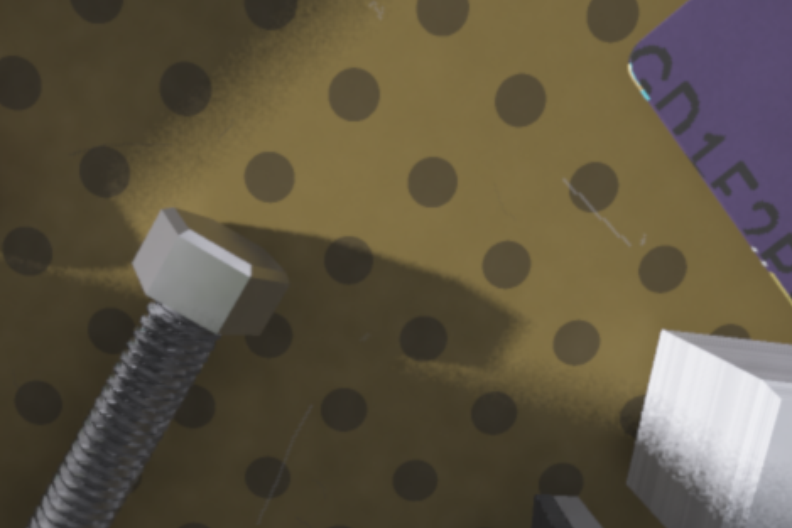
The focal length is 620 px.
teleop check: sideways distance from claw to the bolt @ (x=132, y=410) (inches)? 0.6 in to the left
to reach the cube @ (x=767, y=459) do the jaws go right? Yes
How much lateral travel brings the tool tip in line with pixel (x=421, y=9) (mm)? 21 mm to the right
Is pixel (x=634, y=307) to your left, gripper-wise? No
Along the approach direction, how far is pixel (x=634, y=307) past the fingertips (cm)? 0.6 cm
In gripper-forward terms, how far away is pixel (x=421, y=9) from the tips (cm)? 0.7 cm
